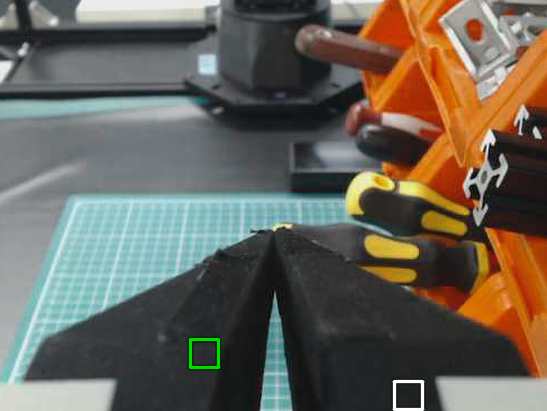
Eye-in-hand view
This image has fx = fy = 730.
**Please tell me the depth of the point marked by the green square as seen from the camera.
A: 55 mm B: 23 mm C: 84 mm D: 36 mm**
C

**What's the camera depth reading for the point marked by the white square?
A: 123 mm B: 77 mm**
B

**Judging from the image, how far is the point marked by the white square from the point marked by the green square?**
24 mm

